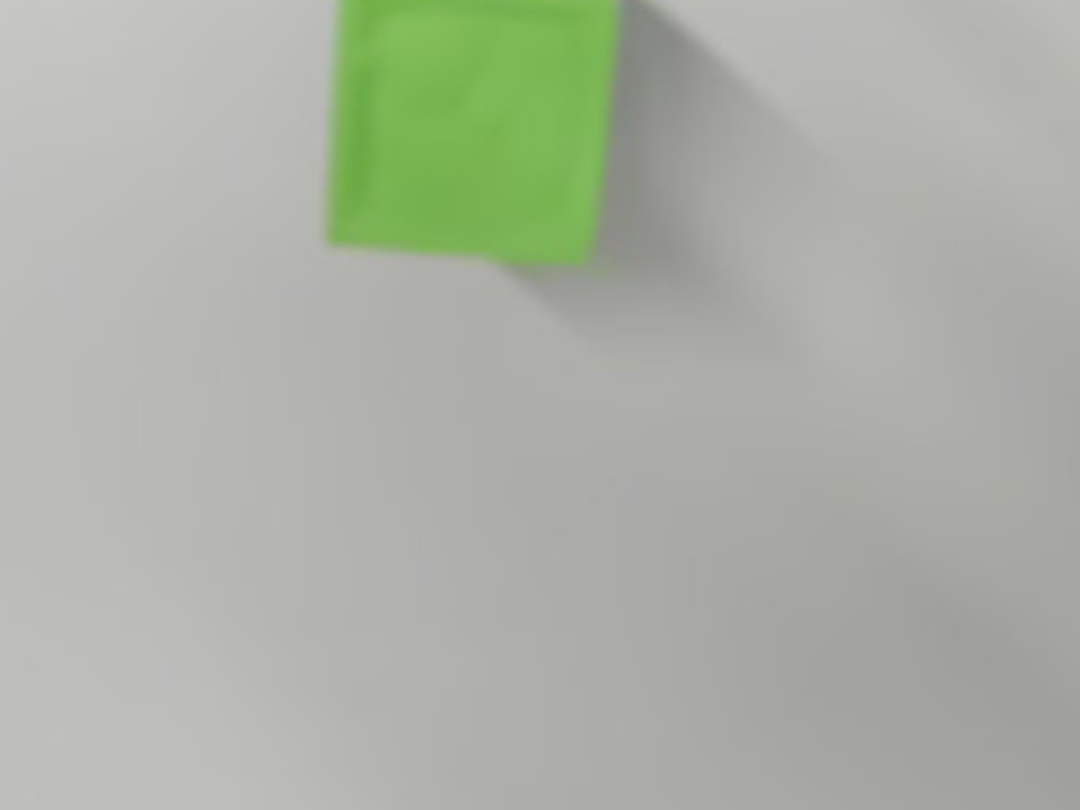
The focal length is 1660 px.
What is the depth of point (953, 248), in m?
0.437
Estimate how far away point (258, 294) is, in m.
0.437
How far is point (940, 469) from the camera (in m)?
0.453
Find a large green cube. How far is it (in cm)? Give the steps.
Position in the image: (472, 51)
Edges: (338, 91), (608, 107)
Size in pixels = sqrt((608 - 338)**2 + (107 - 91)**2) = 270 px
Actual size ~ 5.2 cm
Depth = focal length * actual size / size in pixels = 1660 * 5.2 / 270 = 32.0 cm
